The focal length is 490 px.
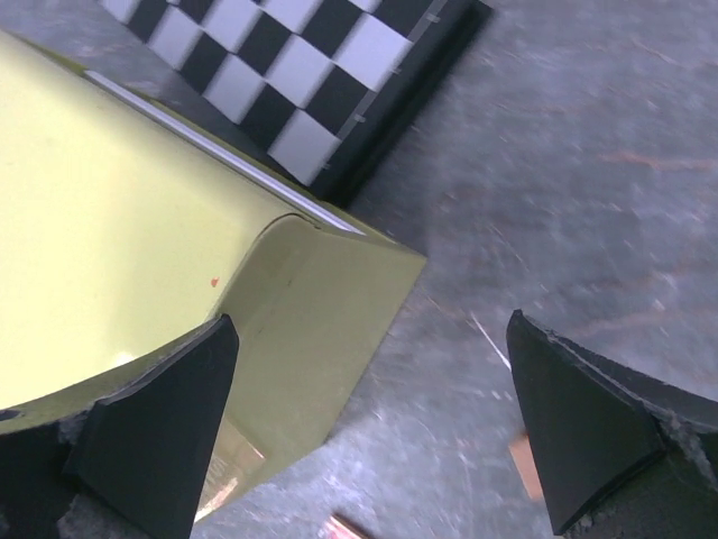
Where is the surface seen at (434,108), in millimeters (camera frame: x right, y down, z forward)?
(49, -105, 314)

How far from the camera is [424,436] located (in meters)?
0.307

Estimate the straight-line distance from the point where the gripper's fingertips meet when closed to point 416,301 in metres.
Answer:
0.167

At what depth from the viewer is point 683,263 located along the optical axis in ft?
0.837

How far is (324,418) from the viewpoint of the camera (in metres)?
0.306

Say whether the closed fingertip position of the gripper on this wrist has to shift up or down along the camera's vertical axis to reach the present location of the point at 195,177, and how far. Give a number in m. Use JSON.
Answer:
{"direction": "up", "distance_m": 0.048}

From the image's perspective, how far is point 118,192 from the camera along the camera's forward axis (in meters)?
0.173

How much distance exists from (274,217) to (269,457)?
0.509 ft

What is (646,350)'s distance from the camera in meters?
0.260

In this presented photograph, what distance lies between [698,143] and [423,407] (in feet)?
0.715

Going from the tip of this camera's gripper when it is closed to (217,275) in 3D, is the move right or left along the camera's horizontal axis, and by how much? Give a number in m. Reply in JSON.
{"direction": "left", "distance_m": 0.048}

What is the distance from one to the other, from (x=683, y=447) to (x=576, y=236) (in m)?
0.234

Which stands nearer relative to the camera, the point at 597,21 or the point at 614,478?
the point at 614,478

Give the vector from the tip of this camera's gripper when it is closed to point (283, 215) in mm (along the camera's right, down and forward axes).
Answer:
(-28, -35, 8)

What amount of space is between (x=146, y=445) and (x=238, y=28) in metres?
0.316

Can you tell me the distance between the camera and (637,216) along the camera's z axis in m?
0.265

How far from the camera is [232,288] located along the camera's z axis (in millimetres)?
155

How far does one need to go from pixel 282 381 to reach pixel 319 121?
167mm

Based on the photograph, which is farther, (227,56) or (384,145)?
(227,56)

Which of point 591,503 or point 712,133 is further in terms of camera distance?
point 712,133

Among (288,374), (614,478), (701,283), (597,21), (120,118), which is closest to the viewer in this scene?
(614,478)

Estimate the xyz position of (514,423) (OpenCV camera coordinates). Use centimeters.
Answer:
(9.3, 9.2, 28.6)

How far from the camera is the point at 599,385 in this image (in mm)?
88

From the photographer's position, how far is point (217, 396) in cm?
13.3

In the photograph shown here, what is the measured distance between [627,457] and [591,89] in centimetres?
25.9

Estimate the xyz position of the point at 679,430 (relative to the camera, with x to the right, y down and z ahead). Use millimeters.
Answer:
(44, 22, 64)

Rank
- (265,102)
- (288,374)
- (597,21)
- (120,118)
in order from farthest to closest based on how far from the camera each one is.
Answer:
(265,102)
(597,21)
(288,374)
(120,118)
